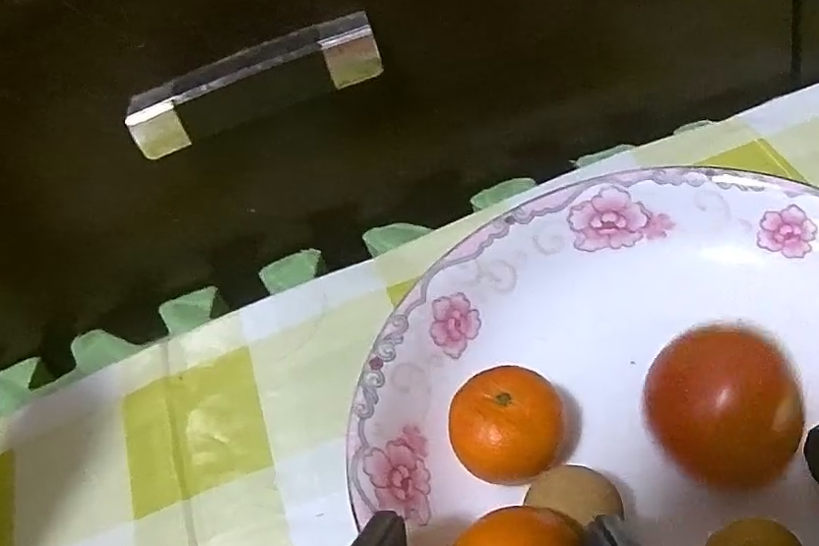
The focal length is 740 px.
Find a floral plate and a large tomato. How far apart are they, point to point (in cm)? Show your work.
Floral plate: at (661, 249), depth ≈ 24.5 cm
Large tomato: at (723, 408), depth ≈ 17.4 cm
Offset across the image ≈ 5.0 cm
Depth offset = 24.5 − 17.4 = 7.1 cm
Total distance = √(offset across the image² + depth offset²) = √(5.0² + 7.1²) = 8.7 cm
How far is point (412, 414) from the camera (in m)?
0.21
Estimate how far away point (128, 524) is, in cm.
22.6
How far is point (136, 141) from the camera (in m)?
0.23
